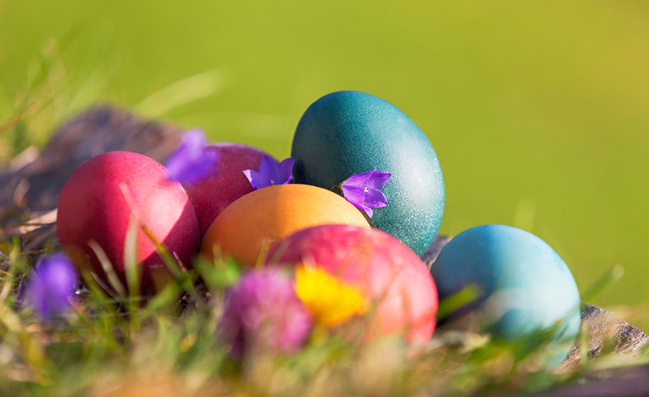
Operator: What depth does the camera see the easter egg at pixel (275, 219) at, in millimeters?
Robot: 220 mm.
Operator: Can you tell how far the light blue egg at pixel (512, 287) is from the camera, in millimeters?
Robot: 212 mm.
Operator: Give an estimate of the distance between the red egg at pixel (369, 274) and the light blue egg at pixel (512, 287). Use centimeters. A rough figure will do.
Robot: 5 cm.
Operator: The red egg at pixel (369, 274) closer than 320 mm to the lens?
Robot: Yes.
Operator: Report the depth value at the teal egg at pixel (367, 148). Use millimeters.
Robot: 254 mm.
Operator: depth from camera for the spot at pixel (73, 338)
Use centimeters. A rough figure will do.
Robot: 20 cm.
